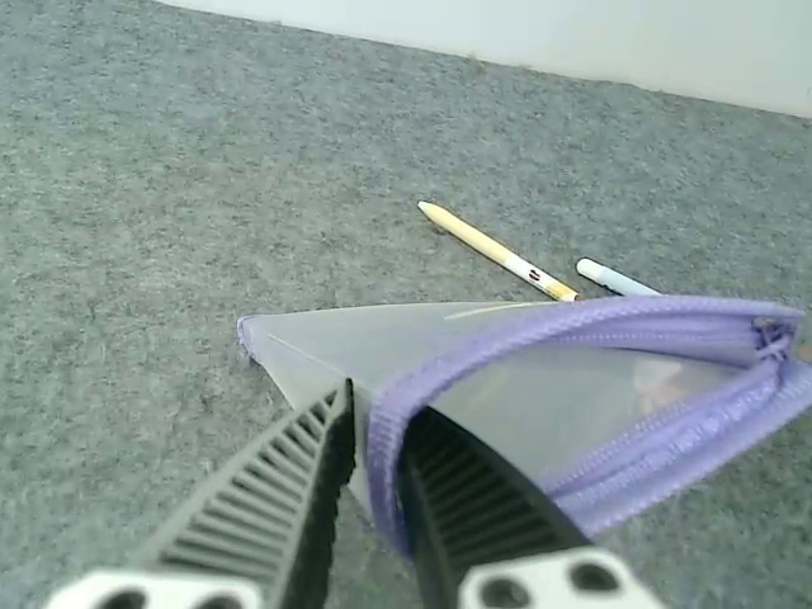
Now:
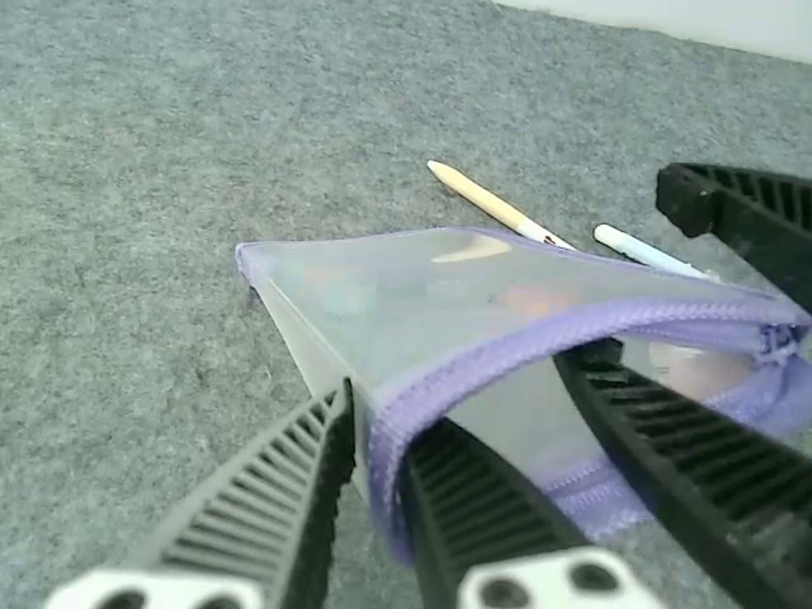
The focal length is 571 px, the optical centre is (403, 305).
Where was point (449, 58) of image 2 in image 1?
[437, 110]
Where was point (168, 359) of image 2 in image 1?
[174, 386]
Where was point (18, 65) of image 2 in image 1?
[37, 117]
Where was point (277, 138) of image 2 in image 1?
[277, 182]
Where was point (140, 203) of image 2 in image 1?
[149, 242]
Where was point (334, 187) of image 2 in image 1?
[331, 226]
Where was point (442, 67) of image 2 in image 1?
[430, 118]
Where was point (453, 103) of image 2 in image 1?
[441, 149]
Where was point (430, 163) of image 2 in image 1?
[421, 203]
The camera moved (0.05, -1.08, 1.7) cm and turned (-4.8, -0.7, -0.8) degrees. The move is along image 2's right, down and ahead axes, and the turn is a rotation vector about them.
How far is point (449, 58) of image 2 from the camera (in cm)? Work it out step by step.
Same point in image 1: (437, 110)
Lens distortion: small
With the camera's turn undone = (437, 110) rotated by (4.8, 0.7, 0.8) degrees = (448, 55)
Parallax in y = 55 - 58 = -3 px, too small to triangulate
Depth by eye ≈ 42.0 cm
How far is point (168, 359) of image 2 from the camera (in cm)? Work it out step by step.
Same point in image 1: (174, 386)
Lens distortion: small
With the camera's turn undone = (174, 386) rotated by (4.8, 0.7, 0.8) degrees = (183, 334)
Parallax in y = 334 - 359 = -25 px
Pixels from centre = 334 - 305 = 29 px
Depth = (focal length * move down - pixels from centre * move ahead) / parallax = (571 * (-1.08) - 29 * 1.7) / (-25) = (-616.68 - 49.3) / (-25) = -665.98 / (-25) = 26.6 cm
